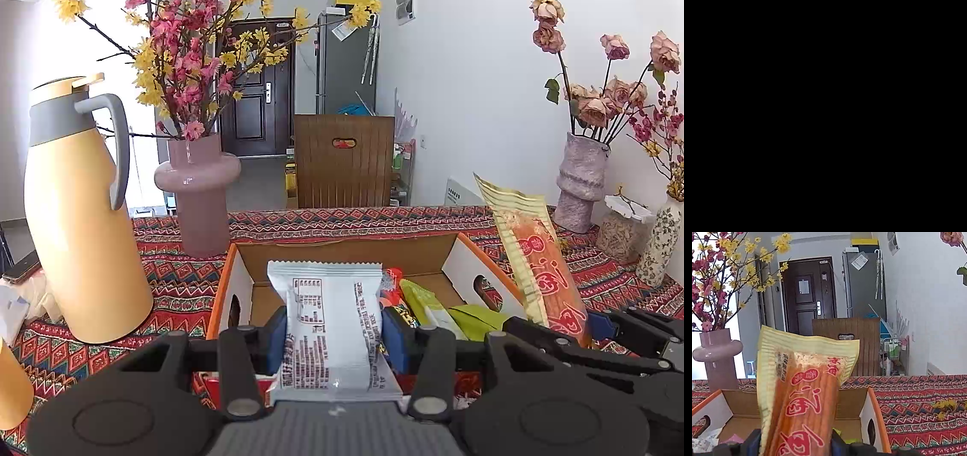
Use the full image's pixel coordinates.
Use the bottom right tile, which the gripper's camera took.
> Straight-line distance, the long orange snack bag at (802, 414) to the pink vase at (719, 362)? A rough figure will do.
0.49 m.
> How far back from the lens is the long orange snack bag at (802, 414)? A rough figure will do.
0.13 m.
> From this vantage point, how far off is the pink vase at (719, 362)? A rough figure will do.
0.53 m.
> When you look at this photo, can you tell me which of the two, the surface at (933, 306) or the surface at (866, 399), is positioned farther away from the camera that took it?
The surface at (933, 306).
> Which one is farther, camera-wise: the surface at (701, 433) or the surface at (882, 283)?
The surface at (882, 283).
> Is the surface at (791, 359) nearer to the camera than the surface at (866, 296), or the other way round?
The surface at (791, 359).
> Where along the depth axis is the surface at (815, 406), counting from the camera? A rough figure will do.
0.13 m.
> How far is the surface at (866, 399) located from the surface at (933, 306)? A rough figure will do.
1.25 m.
